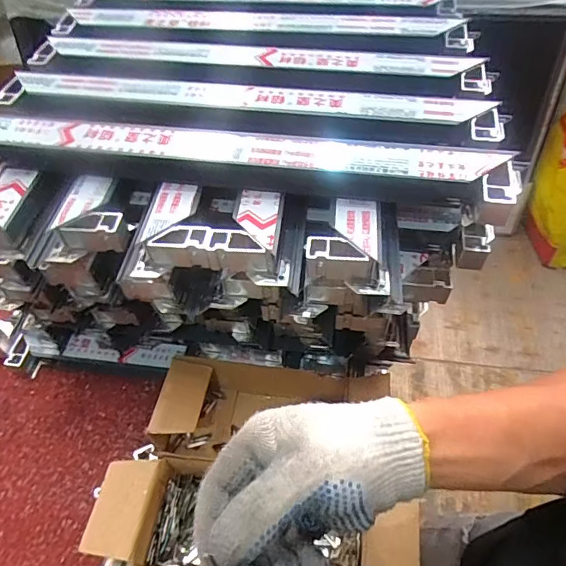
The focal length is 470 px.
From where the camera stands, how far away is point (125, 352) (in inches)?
22.90

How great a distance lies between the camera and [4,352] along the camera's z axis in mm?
598

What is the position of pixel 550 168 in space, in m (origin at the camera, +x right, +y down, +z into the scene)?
(0.637, -0.272, 1.109)

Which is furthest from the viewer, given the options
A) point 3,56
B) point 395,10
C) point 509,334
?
point 3,56

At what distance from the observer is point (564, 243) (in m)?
1.256

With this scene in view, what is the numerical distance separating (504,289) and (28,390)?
1211mm

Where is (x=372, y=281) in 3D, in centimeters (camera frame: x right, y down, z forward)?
(7.0, -0.1, 36.7)

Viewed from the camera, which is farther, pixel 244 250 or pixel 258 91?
pixel 258 91

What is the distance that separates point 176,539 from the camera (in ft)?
1.434

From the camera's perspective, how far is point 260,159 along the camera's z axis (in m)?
0.385

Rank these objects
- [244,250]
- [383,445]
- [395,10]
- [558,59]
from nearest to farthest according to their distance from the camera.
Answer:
[383,445] → [244,250] → [395,10] → [558,59]

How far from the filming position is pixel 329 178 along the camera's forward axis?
0.378 meters

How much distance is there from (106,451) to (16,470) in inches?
3.78

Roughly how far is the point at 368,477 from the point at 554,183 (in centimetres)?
110.1

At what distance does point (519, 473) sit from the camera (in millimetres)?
310

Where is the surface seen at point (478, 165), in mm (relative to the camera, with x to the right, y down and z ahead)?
(152, -92, 362)

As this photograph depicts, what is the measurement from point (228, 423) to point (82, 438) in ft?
0.561

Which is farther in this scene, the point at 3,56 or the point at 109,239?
the point at 3,56

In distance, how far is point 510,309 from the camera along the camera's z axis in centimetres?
131.5

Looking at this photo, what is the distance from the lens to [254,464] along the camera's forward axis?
0.288m

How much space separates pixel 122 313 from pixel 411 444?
0.364 metres

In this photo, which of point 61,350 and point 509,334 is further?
point 509,334

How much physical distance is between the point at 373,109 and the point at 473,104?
0.087 m
